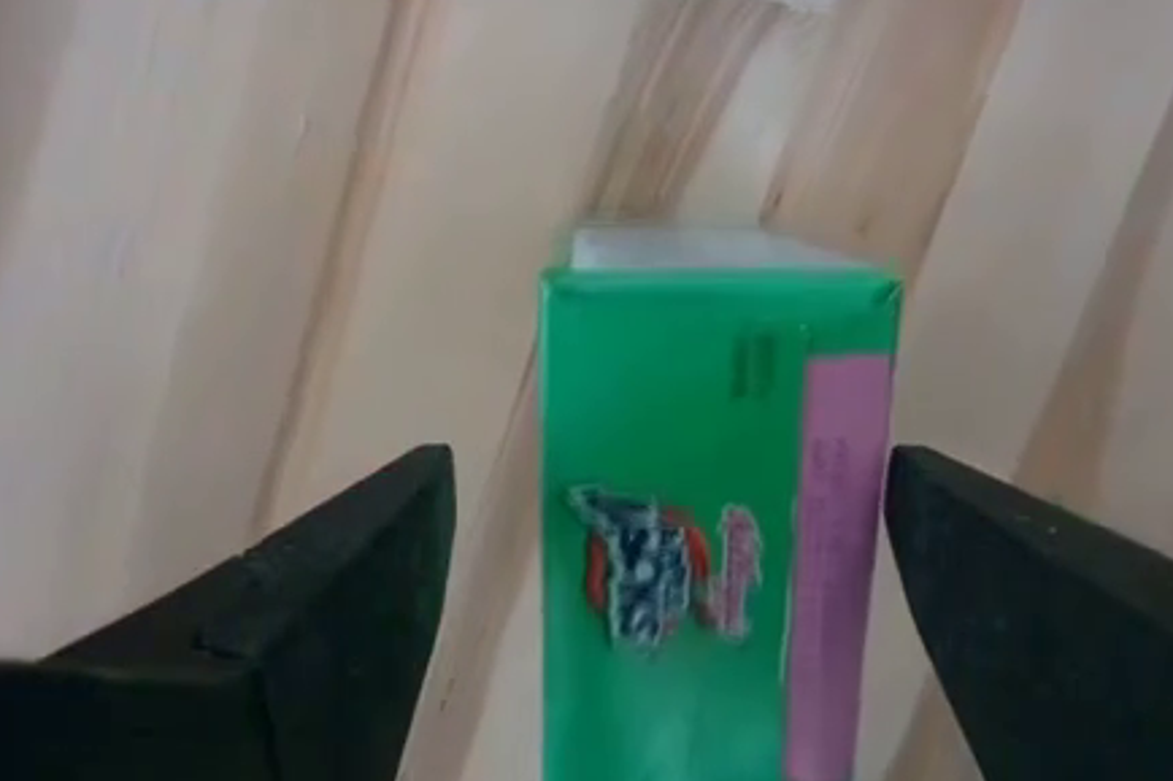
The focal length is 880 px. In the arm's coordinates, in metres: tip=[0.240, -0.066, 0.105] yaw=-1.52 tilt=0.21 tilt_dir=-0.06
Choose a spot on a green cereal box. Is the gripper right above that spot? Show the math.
Green cereal box: pixel (722, 509)
Spot straight below the gripper: (675, 482)
Offset right in the picture ≈ 0.006 m
Offset up in the picture ≈ -0.001 m
Picture right, in the arm's axes = (cos(yaw), sin(yaw)) = (cos(-1.52), sin(-1.52)) = (0.051, -0.999)
Picture up, in the arm's axes = (-sin(yaw), cos(yaw)) = (0.999, 0.051)
Move = offset right * picture right + offset up * picture up = 0.006 * (0.051, -0.999) + (-0.001) * (0.999, 0.051) = (-0.001, -0.006) m
New position = tip + move = (0.240, -0.066) + (-0.001, -0.006) = (0.239, -0.072) m
Length of the move = sqrt((-0.001)^2 + (-0.006)^2) = 0.006 m
Lined up (within 0.02 m)? 0.006 < 0.02, so yes
